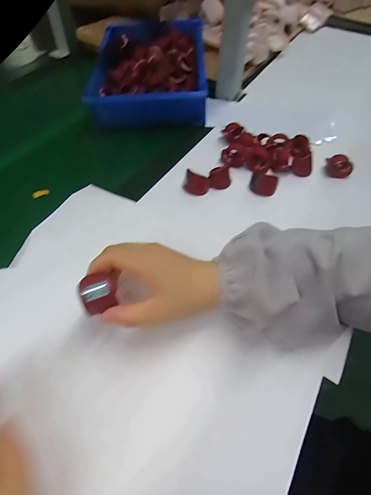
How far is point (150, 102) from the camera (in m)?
0.580
